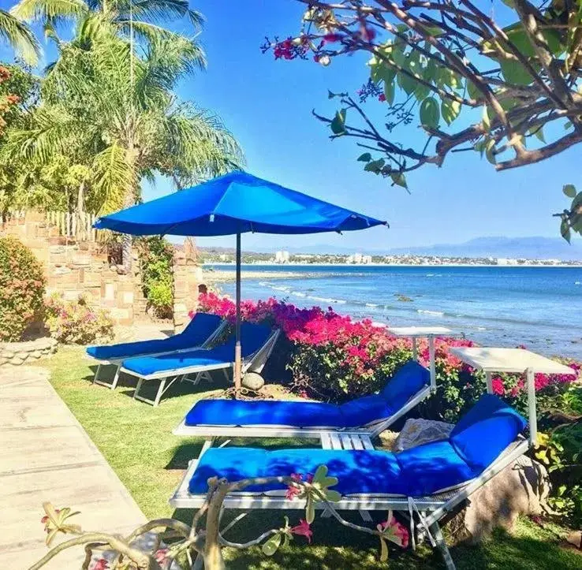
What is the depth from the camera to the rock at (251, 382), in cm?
723.4
